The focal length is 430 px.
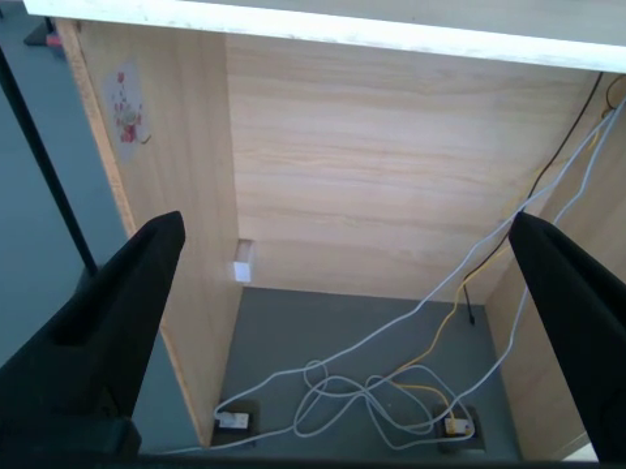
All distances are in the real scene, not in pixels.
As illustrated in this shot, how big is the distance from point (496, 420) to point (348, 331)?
0.430 m

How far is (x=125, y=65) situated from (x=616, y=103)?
2.767ft

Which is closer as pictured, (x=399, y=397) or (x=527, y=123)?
(x=527, y=123)

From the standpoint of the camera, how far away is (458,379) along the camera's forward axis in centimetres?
113.8

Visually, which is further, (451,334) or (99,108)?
(451,334)

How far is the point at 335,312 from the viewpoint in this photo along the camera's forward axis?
1.245 meters

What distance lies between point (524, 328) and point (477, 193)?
1.181 feet

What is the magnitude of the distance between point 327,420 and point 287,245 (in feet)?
1.470

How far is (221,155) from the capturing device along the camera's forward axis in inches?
33.54

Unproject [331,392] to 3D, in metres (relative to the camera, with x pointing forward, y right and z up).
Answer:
(1.098, 0.049, -0.403)

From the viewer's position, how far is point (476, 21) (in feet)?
1.001

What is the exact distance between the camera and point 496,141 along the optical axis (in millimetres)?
919

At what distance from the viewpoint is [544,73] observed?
0.814 m

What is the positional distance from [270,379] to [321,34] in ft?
3.139

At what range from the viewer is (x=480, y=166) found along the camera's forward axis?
0.963 meters

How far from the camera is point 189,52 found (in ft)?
2.015

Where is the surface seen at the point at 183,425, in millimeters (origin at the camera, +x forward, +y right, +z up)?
(1001, -297, -441)

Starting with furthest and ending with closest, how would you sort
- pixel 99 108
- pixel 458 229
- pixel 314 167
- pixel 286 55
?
pixel 458 229 > pixel 314 167 > pixel 286 55 > pixel 99 108

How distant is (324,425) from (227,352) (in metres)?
0.303

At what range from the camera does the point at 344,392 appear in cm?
110.0

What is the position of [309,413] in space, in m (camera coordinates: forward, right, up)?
(1.063, -0.007, -0.441)

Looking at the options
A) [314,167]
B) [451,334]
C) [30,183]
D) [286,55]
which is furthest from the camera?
[30,183]

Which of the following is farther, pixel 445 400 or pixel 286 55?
pixel 445 400
